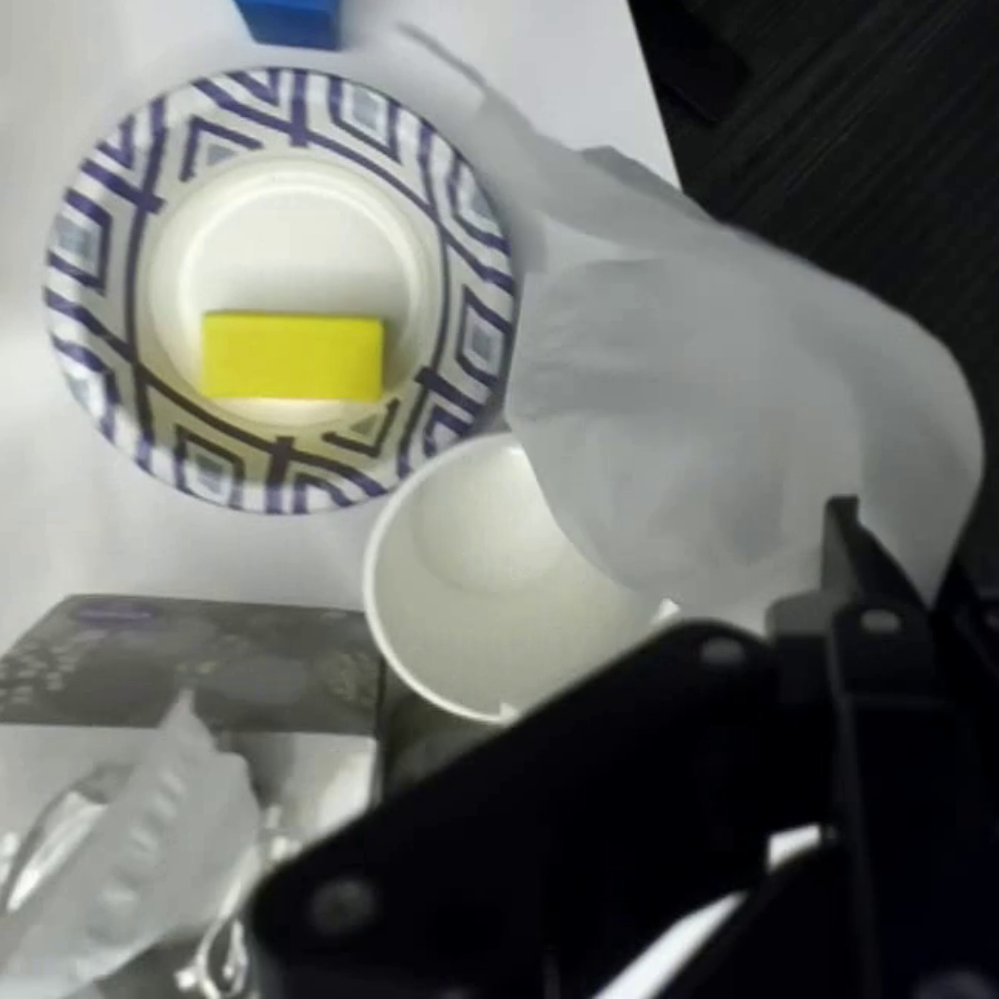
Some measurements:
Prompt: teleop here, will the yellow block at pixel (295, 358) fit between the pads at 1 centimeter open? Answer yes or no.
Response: no

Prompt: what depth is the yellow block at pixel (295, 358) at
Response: 40.1 centimeters.

